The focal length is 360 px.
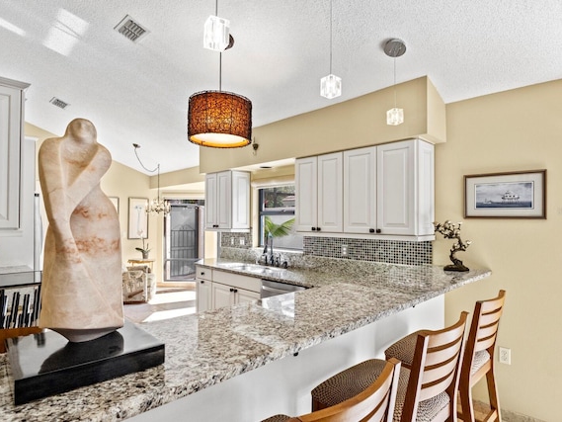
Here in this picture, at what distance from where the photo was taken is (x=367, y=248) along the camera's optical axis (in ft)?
11.8

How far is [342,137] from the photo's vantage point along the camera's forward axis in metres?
3.47

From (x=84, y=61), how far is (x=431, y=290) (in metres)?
3.89

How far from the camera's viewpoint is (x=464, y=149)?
3.06 metres

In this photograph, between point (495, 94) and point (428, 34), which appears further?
point (495, 94)

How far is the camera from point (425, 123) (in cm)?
287

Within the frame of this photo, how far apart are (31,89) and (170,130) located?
1777 mm

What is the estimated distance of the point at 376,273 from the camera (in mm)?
3417

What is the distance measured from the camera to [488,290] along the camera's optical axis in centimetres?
291

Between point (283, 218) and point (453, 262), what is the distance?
232 cm

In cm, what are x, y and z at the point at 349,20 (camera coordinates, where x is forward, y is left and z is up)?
(239, -46, 127)

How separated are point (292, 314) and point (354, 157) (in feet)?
7.45

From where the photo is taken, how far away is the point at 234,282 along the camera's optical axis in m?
4.01

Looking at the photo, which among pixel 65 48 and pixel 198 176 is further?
pixel 198 176

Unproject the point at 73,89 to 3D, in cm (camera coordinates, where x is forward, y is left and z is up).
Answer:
(440, 256, 150)

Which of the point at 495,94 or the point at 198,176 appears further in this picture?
the point at 198,176

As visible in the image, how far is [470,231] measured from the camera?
3.02 m

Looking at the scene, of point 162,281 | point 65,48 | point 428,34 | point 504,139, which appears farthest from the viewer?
point 162,281

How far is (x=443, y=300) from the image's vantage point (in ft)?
10.1

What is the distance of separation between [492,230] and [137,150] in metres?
5.68

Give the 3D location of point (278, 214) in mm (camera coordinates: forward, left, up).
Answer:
(4836, 40, -53)

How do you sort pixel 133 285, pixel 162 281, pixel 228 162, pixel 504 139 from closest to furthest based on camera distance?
pixel 504 139, pixel 228 162, pixel 133 285, pixel 162 281

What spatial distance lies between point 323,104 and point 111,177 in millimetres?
5614
